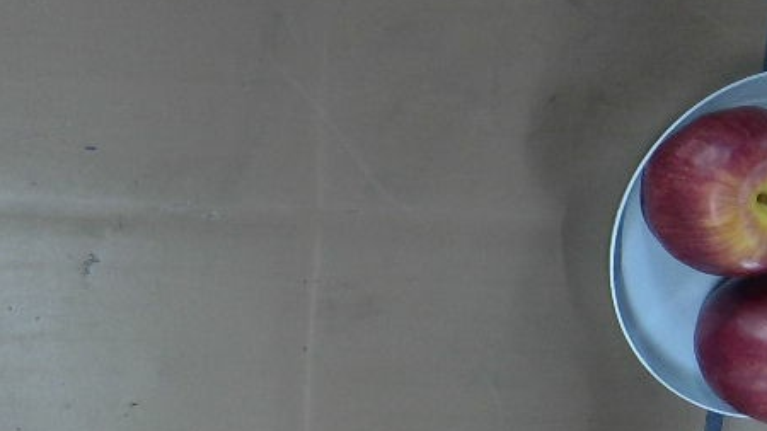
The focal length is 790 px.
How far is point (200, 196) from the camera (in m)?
0.418
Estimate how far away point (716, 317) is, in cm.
40.2
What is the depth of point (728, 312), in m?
0.395
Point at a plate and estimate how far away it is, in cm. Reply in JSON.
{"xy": [657, 293], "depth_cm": 42.5}
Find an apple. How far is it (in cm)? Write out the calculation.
Pixel: (730, 183)
Edge pixels: (727, 109), (727, 275)
Apparent size = 275 - 109 = 166 px
Real size ≈ 7.6 cm
Distance = focal length × real size / apparent size = 790 × 7.6 / 166 = 36.2 cm
